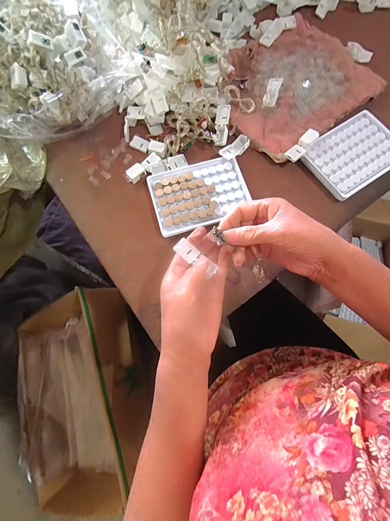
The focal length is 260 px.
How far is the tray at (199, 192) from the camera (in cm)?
36.4
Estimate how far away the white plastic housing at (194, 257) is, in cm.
30.2
